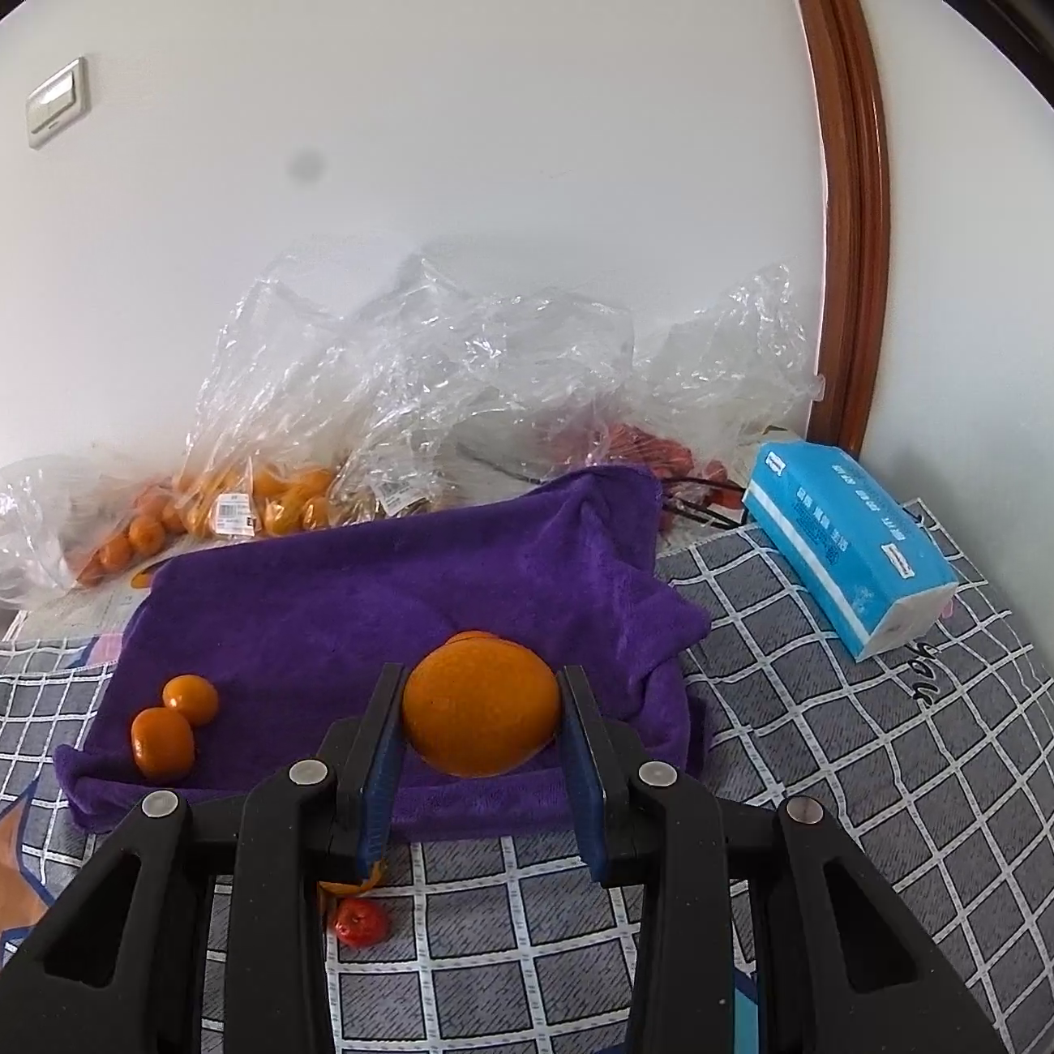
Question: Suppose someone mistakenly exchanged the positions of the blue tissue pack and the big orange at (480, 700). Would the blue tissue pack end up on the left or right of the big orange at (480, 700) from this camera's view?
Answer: left

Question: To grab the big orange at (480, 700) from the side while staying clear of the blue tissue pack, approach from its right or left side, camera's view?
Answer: left

